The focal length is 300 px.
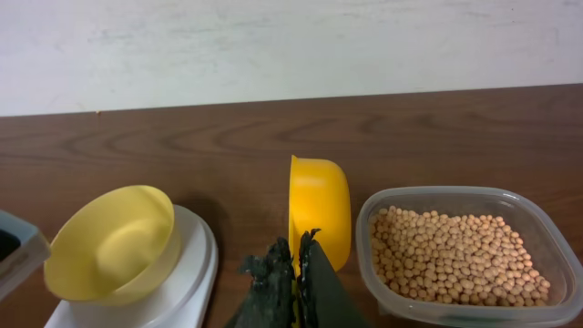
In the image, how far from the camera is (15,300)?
1.076 feet

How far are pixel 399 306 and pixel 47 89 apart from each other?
699mm

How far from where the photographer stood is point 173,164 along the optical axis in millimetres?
461

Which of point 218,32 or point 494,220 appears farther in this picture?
point 218,32

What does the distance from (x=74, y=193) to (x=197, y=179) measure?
0.623 feet

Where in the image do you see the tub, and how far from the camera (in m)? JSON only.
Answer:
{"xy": [553, 239], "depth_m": 0.237}

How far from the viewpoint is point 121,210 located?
1.041ft

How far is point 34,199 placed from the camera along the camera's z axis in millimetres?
442

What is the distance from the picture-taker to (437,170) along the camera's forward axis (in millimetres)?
397

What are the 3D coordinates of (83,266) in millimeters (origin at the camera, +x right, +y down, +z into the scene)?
(-203, 103, 290)

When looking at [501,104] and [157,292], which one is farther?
[501,104]

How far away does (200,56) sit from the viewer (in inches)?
19.81

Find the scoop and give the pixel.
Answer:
(319,205)

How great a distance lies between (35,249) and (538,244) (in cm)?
36.9

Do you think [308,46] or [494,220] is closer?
[494,220]

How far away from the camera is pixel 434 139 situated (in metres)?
0.439

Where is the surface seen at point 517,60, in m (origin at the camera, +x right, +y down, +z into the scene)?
(0.375, -0.167, 0.479)

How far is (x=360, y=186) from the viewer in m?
0.391

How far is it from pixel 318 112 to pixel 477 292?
0.357 m
